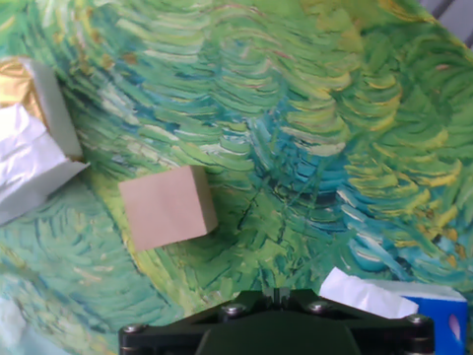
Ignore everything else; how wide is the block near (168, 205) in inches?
2.9 inches.
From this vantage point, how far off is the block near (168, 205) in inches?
14.2 inches.
